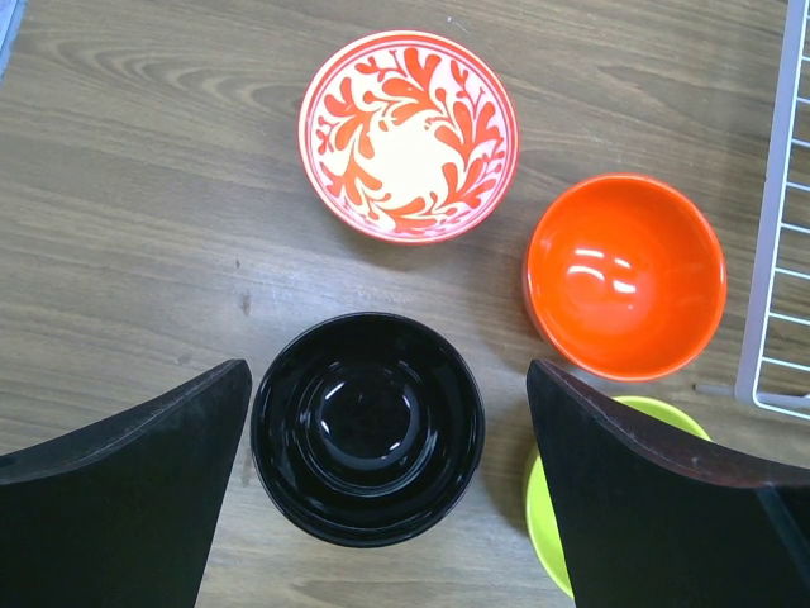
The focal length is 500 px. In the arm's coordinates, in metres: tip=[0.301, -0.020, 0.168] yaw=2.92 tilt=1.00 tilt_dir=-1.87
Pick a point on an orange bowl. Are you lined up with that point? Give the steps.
Orange bowl: at (625, 269)
Spot straight below the gripper: (369, 372)
Gap right in the image ≈ 0.150 m
Gap up in the image ≈ 0.061 m
Image right, in the arm's axes = (cos(yaw), sin(yaw)) = (cos(2.92), sin(2.92)) = (-0.976, 0.220)
Image up, in the arm's axes = (-sin(yaw), cos(yaw)) = (-0.220, -0.976)
Move = gap right × image right + gap up × image up = 0.150 × (-0.976, 0.220) + 0.061 × (-0.220, -0.976) = (-0.160, -0.027) m
New position = tip + move = (0.301, -0.020) + (-0.160, -0.027) = (0.141, -0.047) m
Length of the move = √((-0.160)² + (-0.027)²) = 0.162 m
Lined up (within 0.02 m)? 0.162 ≥ 0.02, so no
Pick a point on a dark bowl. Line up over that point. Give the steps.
Dark bowl: at (367, 421)
Spot straight below the gripper: (369, 372)
Gap right in the image ≈ -0.001 m
Gap up in the image ≈ -0.027 m
Image right, in the arm's axes = (cos(yaw), sin(yaw)) = (cos(2.92), sin(2.92)) = (-0.976, 0.220)
Image up, in the arm's axes = (-sin(yaw), cos(yaw)) = (-0.220, -0.976)
Move = gap right × image right + gap up × image up = -0.001 × (-0.976, 0.220) + (-0.027) × (-0.220, -0.976) = (0.007, 0.026) m
New position = tip + move = (0.301, -0.020) + (0.007, 0.026) = (0.308, 0.006) m
Length of the move = √(0.007² + 0.026²) = 0.027 m
Lined up to begin with (within 0.02 m)? 0.027 ≥ 0.02, so no
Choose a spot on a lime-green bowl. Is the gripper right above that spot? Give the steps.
Lime-green bowl: at (541, 522)
Spot straight below the gripper: (369, 372)
Gap right in the image ≈ 0.096 m
Gap up in the image ≈ -0.083 m
Image right, in the arm's axes = (cos(yaw), sin(yaw)) = (cos(2.92), sin(2.92)) = (-0.976, 0.220)
Image up, in the arm's axes = (-sin(yaw), cos(yaw)) = (-0.220, -0.976)
Move = gap right × image right + gap up × image up = 0.096 × (-0.976, 0.220) + (-0.083) × (-0.220, -0.976) = (-0.075, 0.102) m
New position = tip + move = (0.301, -0.020) + (-0.075, 0.102) = (0.226, 0.082) m
Length of the move = √((-0.075)² + 0.102²) = 0.127 m
Lined up (within 0.02 m)? 0.127 ≥ 0.02, so no
